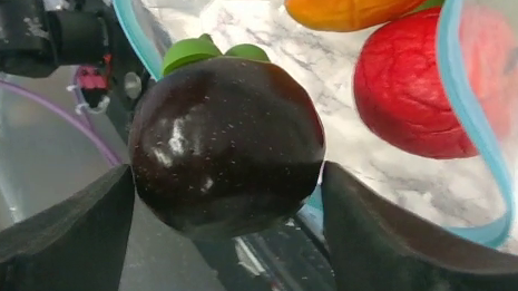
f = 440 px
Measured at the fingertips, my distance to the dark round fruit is 3 cm.
